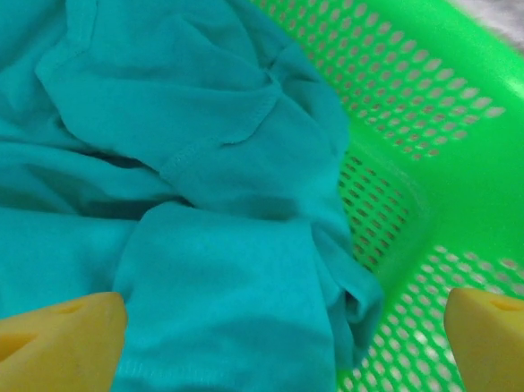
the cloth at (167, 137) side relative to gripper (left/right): left
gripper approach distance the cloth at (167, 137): 8 cm
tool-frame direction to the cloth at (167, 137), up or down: up
